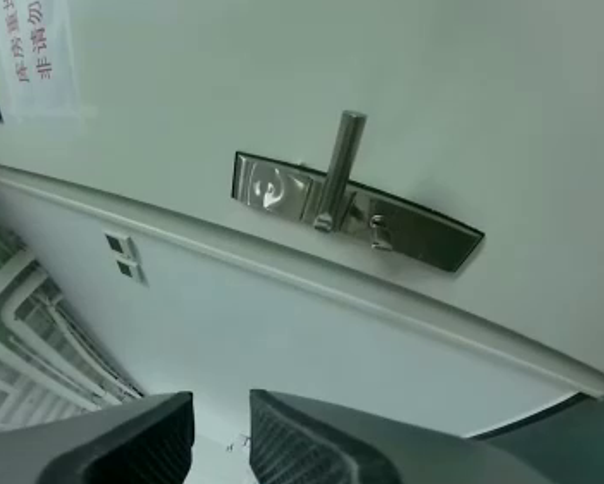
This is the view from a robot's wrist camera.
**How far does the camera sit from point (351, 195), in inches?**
14.4

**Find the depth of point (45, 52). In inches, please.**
10.2

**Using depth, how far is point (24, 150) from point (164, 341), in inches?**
37.7

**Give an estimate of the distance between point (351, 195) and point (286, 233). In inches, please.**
4.7

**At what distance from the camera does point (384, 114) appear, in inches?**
12.4

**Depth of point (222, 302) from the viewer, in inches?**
26.5

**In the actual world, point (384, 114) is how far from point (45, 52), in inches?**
21.8

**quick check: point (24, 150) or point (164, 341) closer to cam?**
point (24, 150)

